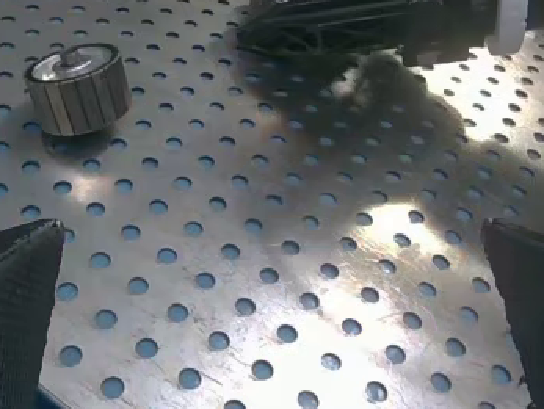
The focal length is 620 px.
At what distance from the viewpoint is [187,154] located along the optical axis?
0.802 ft

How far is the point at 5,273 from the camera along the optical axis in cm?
7.7

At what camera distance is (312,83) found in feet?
0.957

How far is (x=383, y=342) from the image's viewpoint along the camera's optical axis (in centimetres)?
20.4

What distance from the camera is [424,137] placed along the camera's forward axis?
0.284m

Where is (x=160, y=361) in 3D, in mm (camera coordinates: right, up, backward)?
(-33, -47, -181)

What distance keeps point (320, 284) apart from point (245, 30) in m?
0.137

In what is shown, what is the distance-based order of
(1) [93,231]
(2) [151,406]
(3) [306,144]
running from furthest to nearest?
1. (3) [306,144]
2. (1) [93,231]
3. (2) [151,406]

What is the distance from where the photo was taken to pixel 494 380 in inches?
8.06

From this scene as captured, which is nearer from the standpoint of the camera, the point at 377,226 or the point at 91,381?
the point at 91,381

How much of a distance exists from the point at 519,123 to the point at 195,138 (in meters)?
0.160

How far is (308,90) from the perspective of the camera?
28.8 cm

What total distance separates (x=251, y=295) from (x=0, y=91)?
0.137m

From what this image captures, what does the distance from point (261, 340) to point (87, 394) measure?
0.182 ft

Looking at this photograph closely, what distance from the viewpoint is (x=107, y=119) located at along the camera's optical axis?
22.3 centimetres

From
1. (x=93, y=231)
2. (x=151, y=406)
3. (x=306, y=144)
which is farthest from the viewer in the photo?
(x=306, y=144)

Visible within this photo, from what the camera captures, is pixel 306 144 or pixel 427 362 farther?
pixel 306 144

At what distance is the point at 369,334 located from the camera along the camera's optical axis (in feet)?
0.674

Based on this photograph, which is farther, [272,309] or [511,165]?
[511,165]

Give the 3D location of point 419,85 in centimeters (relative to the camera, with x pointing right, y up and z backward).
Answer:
(7.2, 5.9, -31.1)

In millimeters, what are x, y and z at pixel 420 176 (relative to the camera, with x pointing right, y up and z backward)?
(62, 12, -265)

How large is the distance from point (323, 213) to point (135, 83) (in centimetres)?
10.2

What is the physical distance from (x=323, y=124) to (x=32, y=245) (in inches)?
7.85
